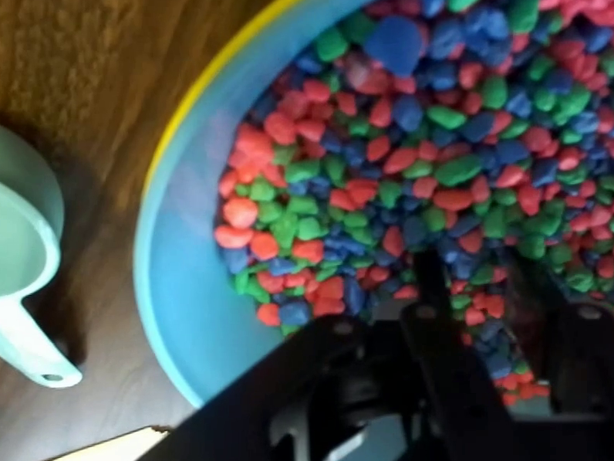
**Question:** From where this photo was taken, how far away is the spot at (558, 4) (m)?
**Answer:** About 0.115 m.

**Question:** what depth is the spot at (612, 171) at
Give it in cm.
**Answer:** Roughly 14.6 cm.

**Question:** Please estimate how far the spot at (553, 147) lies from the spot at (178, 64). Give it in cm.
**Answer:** ~10.8 cm

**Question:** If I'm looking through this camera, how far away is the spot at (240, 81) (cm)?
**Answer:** Roughly 10.1 cm from the viewpoint.

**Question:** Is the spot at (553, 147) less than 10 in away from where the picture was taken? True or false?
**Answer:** True.

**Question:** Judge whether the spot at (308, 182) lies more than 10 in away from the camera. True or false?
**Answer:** False.

